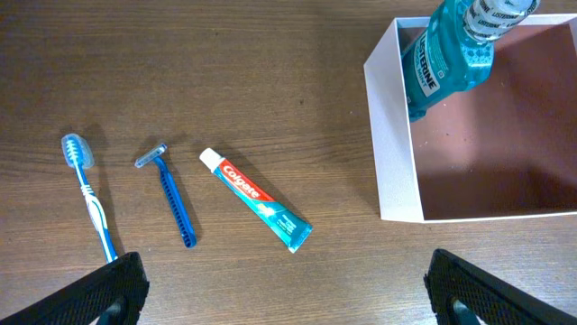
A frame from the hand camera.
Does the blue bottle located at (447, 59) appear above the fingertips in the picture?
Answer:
Yes.
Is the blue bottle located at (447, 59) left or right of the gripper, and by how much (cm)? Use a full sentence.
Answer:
To line the gripper up with the blue bottle located at (447, 59), it needs to move 13.0 centimeters to the right.
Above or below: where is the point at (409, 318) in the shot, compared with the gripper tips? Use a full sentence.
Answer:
In the shot, the point at (409, 318) is below the gripper tips.
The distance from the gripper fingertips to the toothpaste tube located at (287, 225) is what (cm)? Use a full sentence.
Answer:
The straight-line distance between the gripper tips and the toothpaste tube located at (287, 225) is 22.2 centimeters.
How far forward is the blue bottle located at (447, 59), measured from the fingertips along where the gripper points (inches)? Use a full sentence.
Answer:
Looking down the gripper's axis, the fingertips are behind the blue bottle located at (447, 59) by 7.1 inches.
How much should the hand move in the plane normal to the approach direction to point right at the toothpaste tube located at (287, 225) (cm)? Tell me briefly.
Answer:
Shift 0.2 centimeters to the left and 12.6 centimeters down.
